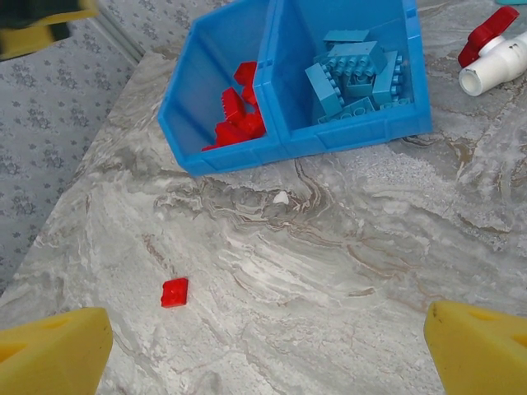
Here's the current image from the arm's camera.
With 17 inches more along my pointing direction, would I still be short of the blue bin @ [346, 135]? Answer yes or no. -> no
How much do the fingers need to go left or right to get in line with the blue bin in inches? Reply in plain English. -> Maybe 3.4 inches right.
